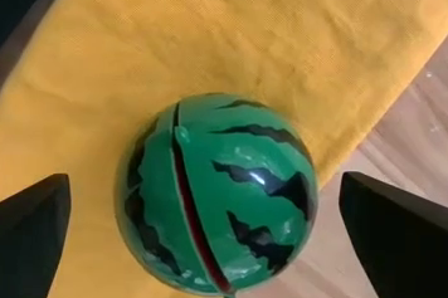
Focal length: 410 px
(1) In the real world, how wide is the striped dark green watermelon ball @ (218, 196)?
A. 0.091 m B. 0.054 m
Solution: B.
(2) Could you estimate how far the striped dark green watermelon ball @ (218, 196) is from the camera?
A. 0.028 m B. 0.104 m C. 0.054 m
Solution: B.
